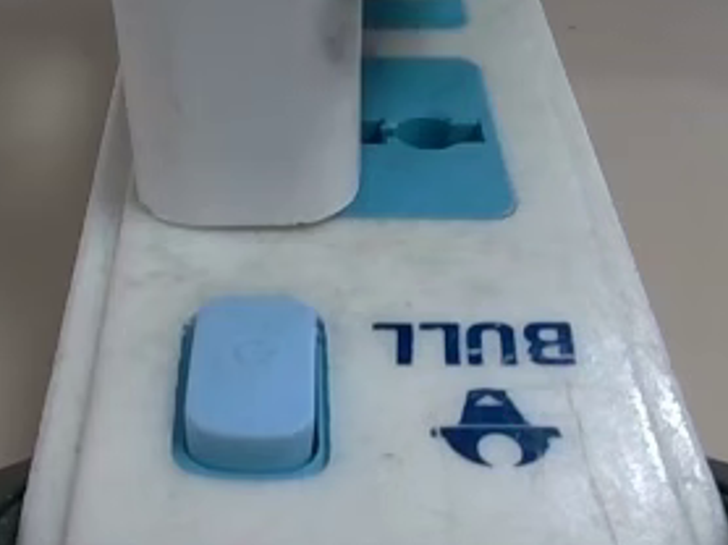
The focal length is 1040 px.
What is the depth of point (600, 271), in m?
0.103
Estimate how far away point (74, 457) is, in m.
0.087
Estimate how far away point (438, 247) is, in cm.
10.4
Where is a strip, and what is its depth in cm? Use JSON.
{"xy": [381, 436], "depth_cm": 8.8}
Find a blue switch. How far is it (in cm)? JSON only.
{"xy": [255, 386], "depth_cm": 8.7}
